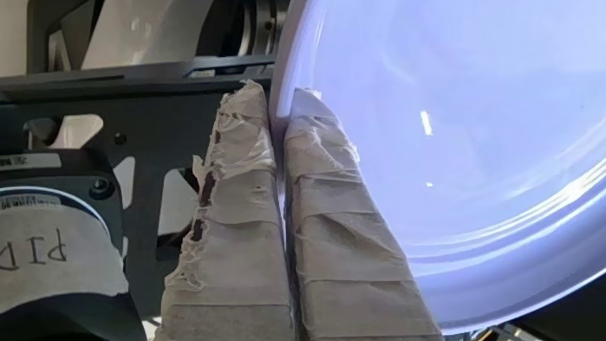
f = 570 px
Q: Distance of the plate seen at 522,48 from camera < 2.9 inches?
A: no
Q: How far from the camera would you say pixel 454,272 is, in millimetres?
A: 201 millimetres
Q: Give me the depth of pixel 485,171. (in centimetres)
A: 20 centimetres
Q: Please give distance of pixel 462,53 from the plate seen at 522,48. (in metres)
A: 0.02 metres
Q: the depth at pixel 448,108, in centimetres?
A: 18 centimetres
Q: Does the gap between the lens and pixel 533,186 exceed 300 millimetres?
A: no
